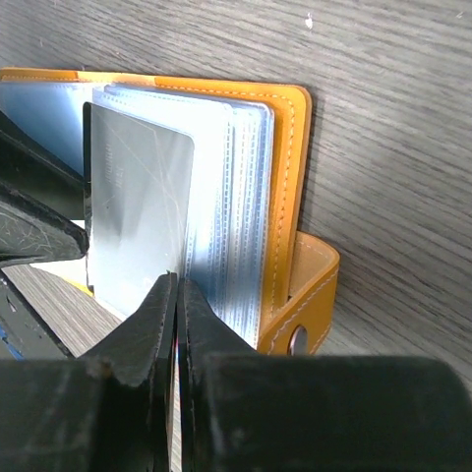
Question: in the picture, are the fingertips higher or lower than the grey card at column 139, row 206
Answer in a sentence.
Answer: In the picture, the fingertips appear lower than the grey card at column 139, row 206.

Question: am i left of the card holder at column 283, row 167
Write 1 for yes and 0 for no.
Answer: 1

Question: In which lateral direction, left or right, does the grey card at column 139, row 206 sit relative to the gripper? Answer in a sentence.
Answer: To grasp the grey card at column 139, row 206, the jaws have to slide left.

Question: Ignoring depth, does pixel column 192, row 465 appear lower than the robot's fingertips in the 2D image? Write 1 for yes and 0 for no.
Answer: 1.

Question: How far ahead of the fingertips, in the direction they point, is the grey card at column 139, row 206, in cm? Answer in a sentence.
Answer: The approach-axis offset between the TCP and the grey card at column 139, row 206 is 2.5 cm.

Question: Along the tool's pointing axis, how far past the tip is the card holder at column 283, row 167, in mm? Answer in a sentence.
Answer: In the pointing direction, the distance still to close between the jaws and the card holder at column 283, row 167 is 10 mm.

